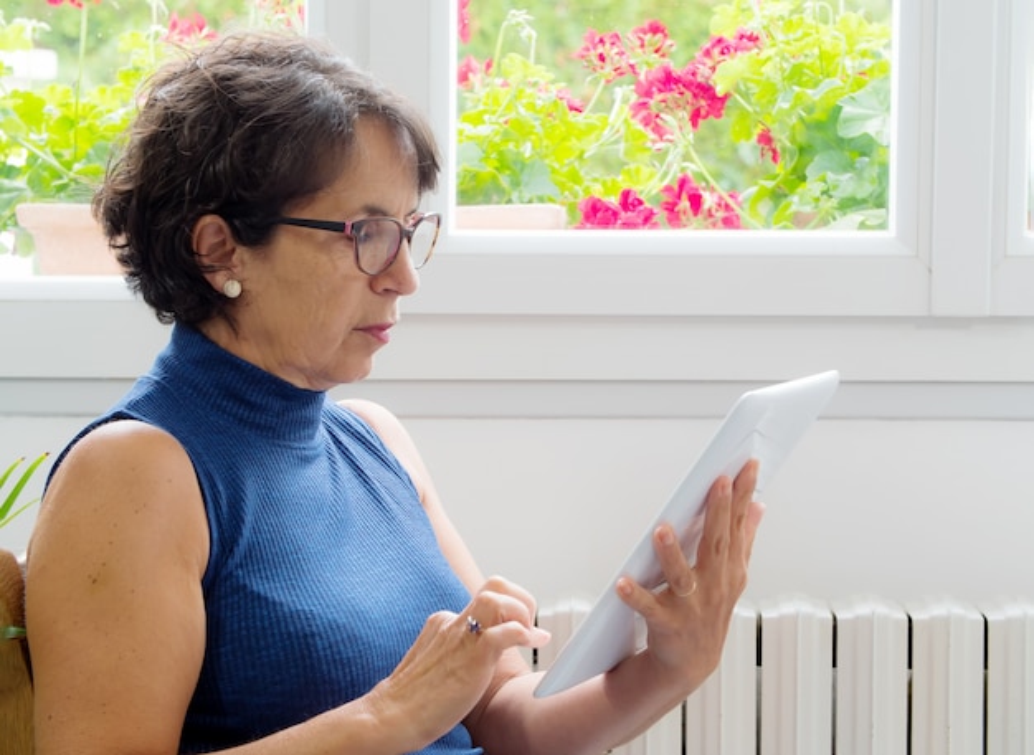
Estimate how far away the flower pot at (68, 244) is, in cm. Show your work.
Edge pixels: (16, 207), (120, 273)
True size ≈ 18.8 cm
Size in pixels = sqrt((120 - 16)^2 + (273 - 207)^2) = 123 px
Focal length ≈ 1330 px
Distance from the camera = focal length * true size / size in pixels = 1330 * 18.8 / 123 = 203.3 cm
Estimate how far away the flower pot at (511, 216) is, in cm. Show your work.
Edge pixels: (455, 217), (567, 217)
True size ≈ 17.1 cm
Size in pixels = 567 - 455 = 112 px
Distance from the camera = focal length * true size / size in pixels = 1330 * 17.1 / 112 = 203.1 cm
